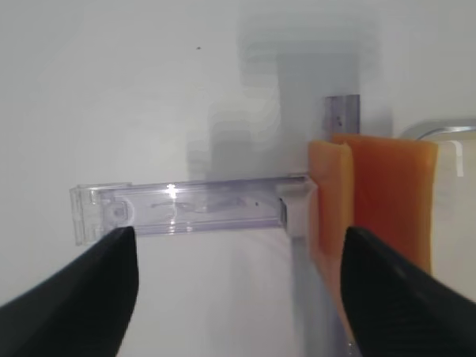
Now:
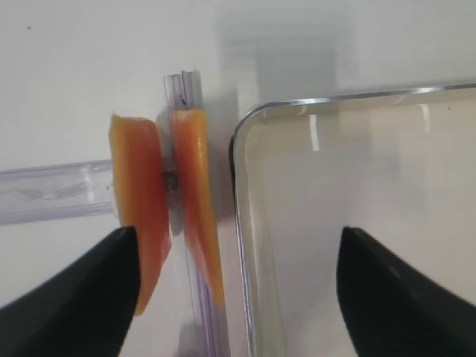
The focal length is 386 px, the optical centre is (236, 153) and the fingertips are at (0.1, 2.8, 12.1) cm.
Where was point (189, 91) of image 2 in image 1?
[347, 112]
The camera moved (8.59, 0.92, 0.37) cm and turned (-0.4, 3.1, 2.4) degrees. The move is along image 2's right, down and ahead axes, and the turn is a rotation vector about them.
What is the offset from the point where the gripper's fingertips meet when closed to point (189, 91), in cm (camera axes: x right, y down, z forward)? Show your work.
In image 1: (347, 112)
Lens distortion: small
Without the rotation = (347, 112) rotated by (0.4, -3.1, -2.4) degrees = (323, 106)
Disparity in x = 323 − 189 = 134 px
Pixels from centre = 323 − 236 = 87 px
Depth = (focal length × move right − pixels from centre × move ahead) ÷ disparity = (386 × 8.59 − 87 × 0.37) ÷ 134 = (3315.74 − 32.19) ÷ 134 = 3283.55 ÷ 134 = 24.5 cm
Right of the camera = (x − centre x) × depth ÷ focal length = (189 − 236) × 24.5 ÷ 386 = -3.0 cm
Down from the camera = (y − centre y) × depth ÷ focal length = (91 − 153) × 24.5 ÷ 386 = -3.9 cm
From the fingertips = (right, down, depth) − fingertips = (-3.0, -3.9, 24.5) − (0.1, 2.8, 12.1) = (-3.1, -6.7, 12.4) cm
If I closed now, would that point be between the fingertips? no
